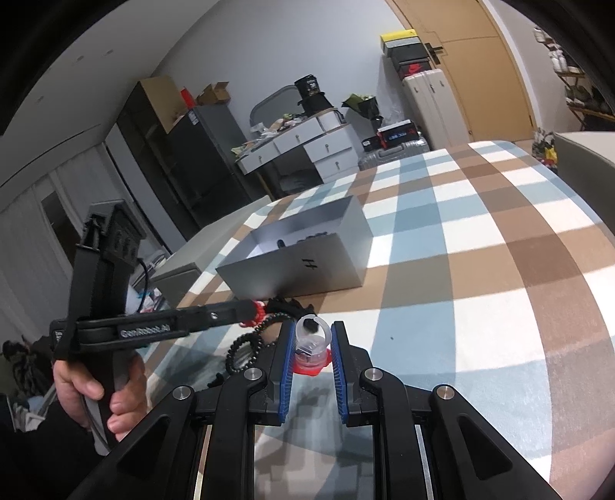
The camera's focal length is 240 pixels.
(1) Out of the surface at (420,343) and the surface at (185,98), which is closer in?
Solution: The surface at (420,343).
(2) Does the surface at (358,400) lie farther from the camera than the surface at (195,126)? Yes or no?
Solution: No.
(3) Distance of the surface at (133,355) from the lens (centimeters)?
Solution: 14.2 centimeters.
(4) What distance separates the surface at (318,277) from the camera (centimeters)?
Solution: 24.1 centimeters.
